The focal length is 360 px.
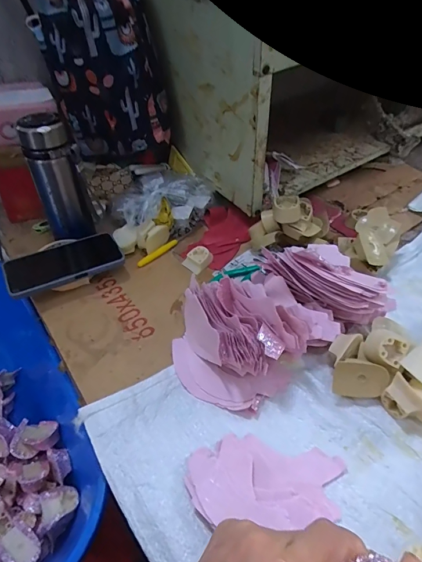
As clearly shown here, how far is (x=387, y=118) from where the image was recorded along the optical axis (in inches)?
27.26

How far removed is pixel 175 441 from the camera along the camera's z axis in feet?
1.25

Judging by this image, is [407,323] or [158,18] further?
[158,18]

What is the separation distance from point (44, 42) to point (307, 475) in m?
0.62

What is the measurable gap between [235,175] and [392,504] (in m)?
0.46

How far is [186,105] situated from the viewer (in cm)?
60.7

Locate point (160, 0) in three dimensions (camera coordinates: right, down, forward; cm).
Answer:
(-7.3, -40.2, 51.4)

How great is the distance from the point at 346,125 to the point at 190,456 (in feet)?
2.24

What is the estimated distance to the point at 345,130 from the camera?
28.65 inches

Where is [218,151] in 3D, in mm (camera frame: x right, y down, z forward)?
(12, -209, 581)

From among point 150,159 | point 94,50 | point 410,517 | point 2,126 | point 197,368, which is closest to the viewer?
point 410,517

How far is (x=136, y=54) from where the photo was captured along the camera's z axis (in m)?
0.52

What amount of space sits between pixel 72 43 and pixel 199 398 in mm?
490

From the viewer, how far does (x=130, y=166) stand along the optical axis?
2.100 ft

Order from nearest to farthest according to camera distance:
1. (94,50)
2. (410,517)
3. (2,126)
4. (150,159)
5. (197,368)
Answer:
(410,517) < (197,368) < (94,50) < (2,126) < (150,159)

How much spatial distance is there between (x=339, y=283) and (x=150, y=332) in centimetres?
24.5

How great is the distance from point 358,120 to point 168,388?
65.7 cm

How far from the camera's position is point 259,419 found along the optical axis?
0.40 m

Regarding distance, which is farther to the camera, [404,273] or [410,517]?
[404,273]

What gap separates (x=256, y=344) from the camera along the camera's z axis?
40.1cm

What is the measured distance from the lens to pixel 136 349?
18.06 inches

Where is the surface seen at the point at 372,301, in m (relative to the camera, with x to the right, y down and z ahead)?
(0.180, 0.023, 0.406)

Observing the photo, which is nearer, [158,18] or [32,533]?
[32,533]
